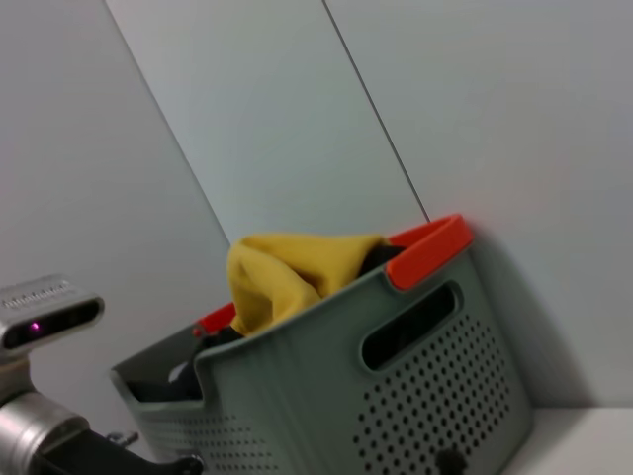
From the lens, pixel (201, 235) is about 872 mm away.
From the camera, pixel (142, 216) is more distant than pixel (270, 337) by 444 mm.
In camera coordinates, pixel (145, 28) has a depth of 814 mm.
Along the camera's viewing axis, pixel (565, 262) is 484 mm out.
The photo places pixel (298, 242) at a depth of 514 mm.
